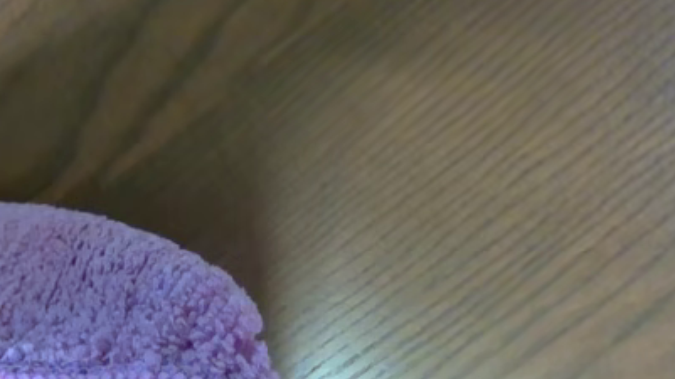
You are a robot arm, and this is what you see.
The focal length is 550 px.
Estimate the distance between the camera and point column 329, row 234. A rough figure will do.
206 millimetres
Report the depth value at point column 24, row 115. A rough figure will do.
203 millimetres
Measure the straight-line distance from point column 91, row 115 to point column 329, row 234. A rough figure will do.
102 millimetres
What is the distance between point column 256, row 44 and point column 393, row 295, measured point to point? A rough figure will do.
106 millimetres
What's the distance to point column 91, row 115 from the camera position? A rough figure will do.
203 millimetres
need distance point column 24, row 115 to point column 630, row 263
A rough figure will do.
233 millimetres
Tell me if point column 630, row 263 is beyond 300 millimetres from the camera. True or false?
false
